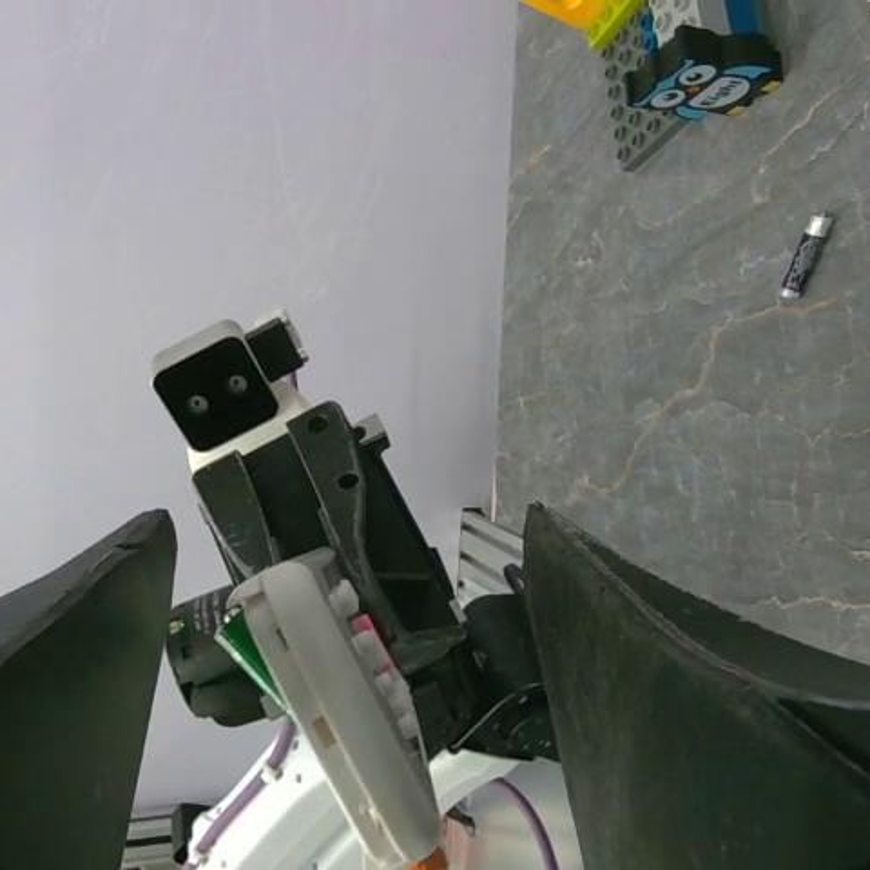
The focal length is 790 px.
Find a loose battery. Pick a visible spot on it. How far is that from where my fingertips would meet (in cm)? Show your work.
Where the fingertips would meet: pixel (347, 527), depth: about 14.9 cm
Loose battery: pixel (807, 254), depth: about 38.8 cm
Forward = object depth - fingertip depth = 38.8 - 14.9 = 23.9 cm
Right of the fingertips: about 22.7 cm
Down from the fingertips: about -10.8 cm
Total distance = sqrt(forward^2 + right^2 + down^2) = sqrt(23.9^2 + 22.7^2 + (-10.8)^2) = 34.7 cm
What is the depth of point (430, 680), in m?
0.380
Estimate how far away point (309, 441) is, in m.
0.291
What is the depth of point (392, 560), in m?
0.280
